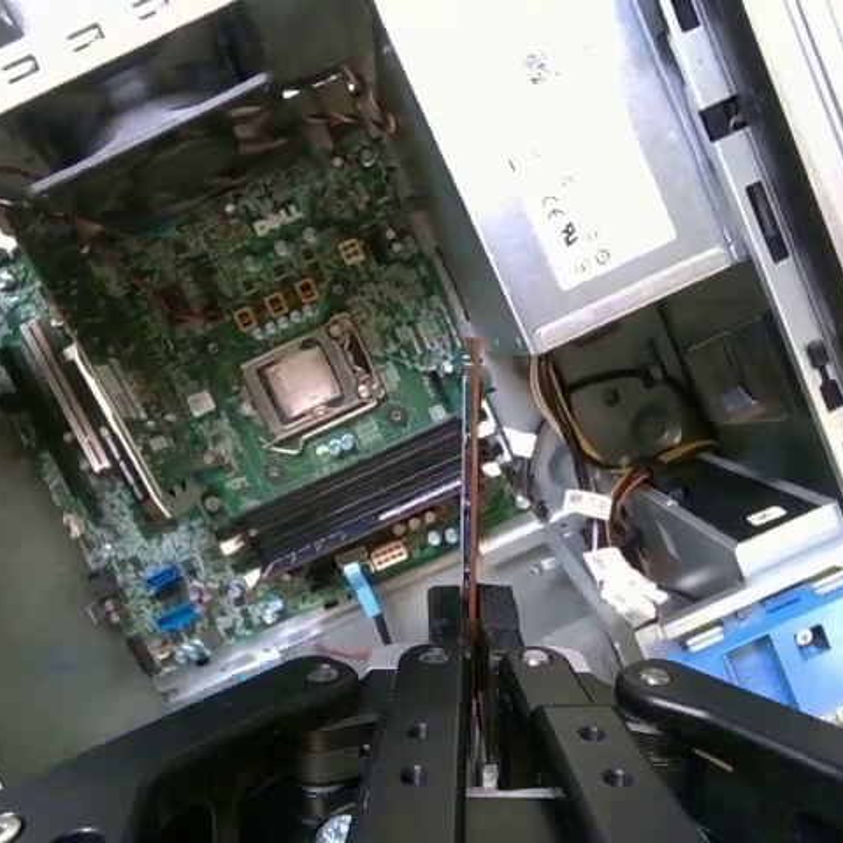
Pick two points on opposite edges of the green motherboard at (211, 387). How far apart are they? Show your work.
Physical size ≈ 24.5 cm
Opposite edges: (37, 465), (440, 286)
Apparent size = √((440 - 37)² + (465 - 286)²) = 441 px
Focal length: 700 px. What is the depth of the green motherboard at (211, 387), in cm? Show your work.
Depth = focal length × physical size / apparent size = 700 × 24.5 / 441 = 38.9 cm
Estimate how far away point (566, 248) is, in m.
0.234
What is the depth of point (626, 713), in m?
0.108
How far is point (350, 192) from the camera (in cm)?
37.0
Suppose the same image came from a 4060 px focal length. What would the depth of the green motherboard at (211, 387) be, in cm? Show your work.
Depth = focal length × physical size / apparent size = 4060 × 24.5 / 441 = 225.6 cm
